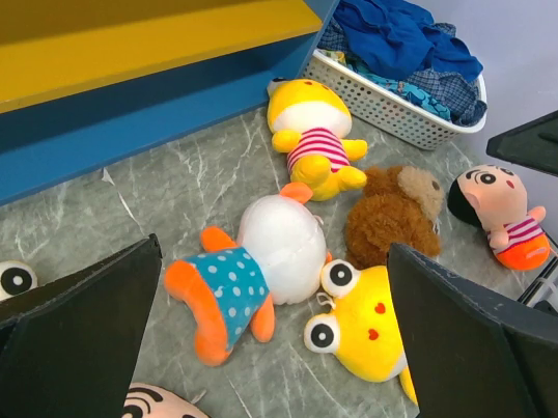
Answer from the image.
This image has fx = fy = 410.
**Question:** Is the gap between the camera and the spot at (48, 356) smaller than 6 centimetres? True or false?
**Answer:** false

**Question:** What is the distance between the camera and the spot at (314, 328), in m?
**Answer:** 0.420

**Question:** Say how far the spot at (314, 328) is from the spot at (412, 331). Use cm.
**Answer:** 31.4

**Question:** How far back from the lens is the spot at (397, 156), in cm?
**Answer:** 66.4

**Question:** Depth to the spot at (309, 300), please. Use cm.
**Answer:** 48.1

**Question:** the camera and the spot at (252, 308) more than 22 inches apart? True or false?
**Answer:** false

